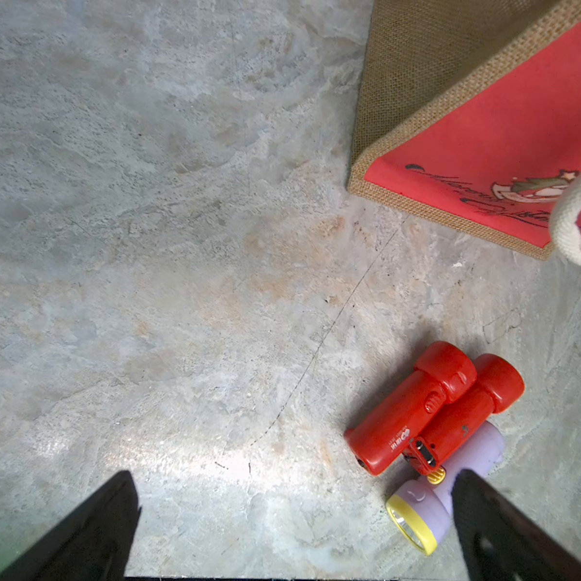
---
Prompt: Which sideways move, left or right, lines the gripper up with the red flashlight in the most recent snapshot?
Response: Right.

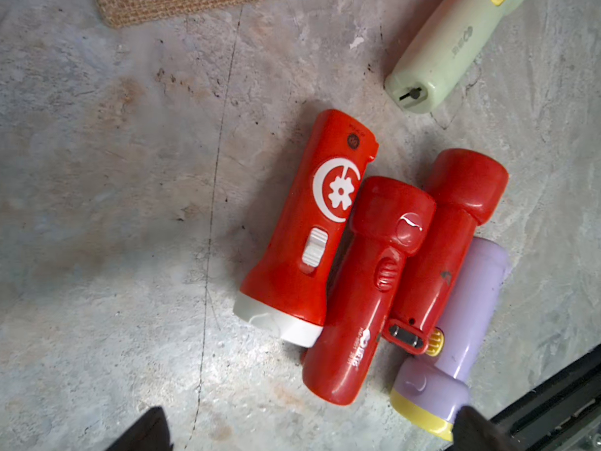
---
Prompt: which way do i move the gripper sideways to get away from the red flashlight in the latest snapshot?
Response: Left.

